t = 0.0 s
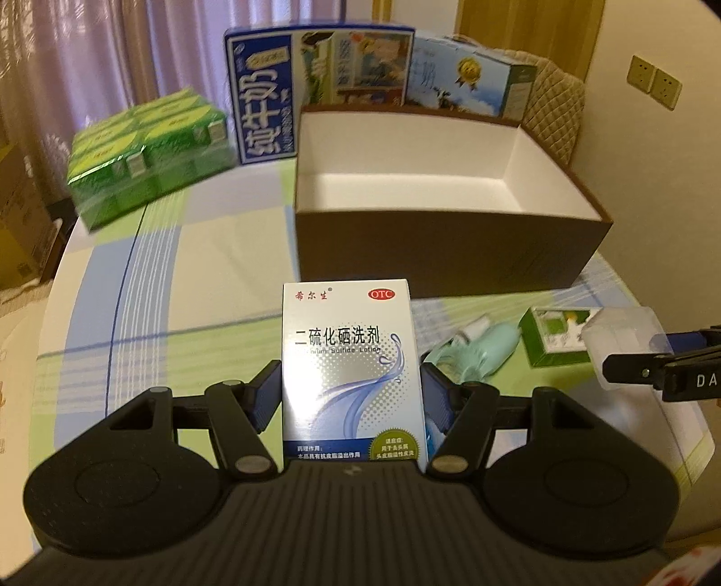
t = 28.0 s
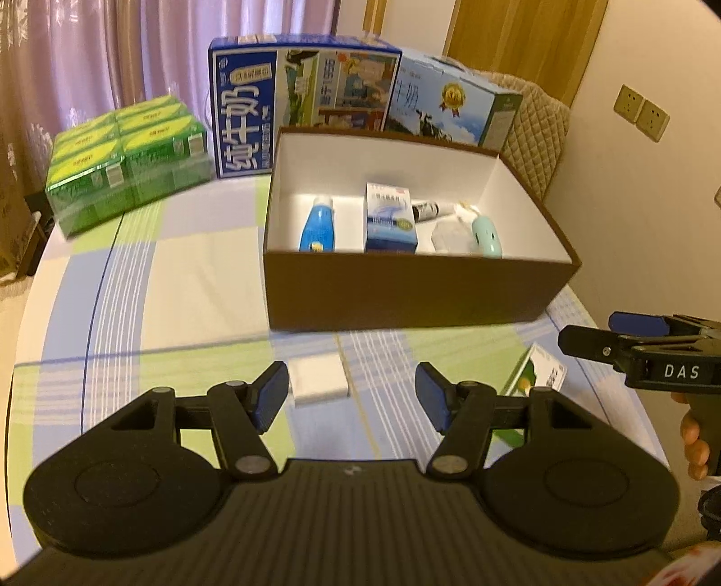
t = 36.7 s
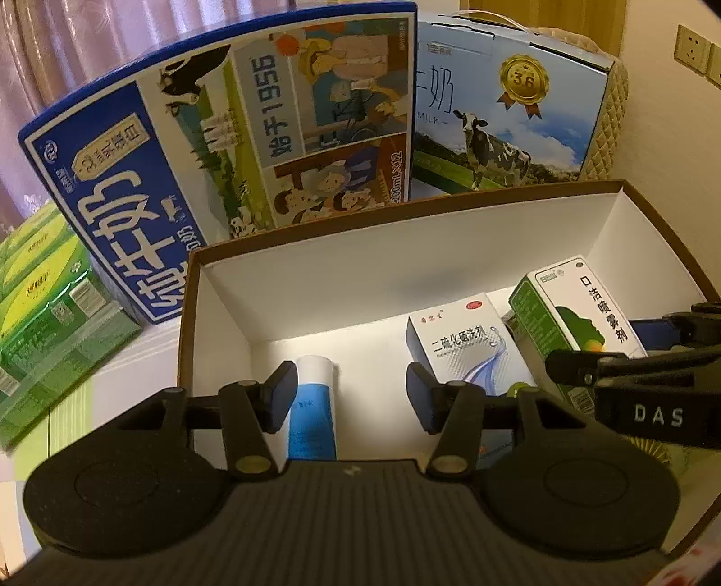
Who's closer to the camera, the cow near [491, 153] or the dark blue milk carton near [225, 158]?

The dark blue milk carton

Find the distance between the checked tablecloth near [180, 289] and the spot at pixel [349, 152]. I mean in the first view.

Approx. 30.0 cm

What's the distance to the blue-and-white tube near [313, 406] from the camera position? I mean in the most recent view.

Approx. 21.5 cm

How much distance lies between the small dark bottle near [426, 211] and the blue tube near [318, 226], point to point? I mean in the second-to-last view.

Approx. 16.8 cm

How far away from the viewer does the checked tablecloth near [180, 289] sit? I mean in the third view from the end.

Approx. 34.7 cm

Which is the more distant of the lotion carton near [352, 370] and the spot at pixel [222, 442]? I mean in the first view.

The lotion carton near [352, 370]

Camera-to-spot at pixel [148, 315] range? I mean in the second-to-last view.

Approx. 33.2 cm

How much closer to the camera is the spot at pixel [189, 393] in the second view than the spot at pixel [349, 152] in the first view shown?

17.9 cm

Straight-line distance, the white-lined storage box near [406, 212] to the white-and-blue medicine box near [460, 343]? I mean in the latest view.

Approx. 9.4 cm

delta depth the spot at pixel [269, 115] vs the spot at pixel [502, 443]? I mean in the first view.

Approx. 20.0 cm

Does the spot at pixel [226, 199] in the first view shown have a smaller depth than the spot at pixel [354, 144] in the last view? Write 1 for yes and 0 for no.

0

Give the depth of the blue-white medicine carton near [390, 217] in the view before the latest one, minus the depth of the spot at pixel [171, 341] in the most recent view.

15.1 cm

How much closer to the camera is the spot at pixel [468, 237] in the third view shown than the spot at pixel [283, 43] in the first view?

14.7 cm

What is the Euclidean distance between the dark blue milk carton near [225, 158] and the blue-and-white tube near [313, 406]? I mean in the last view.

Approx. 17.8 cm

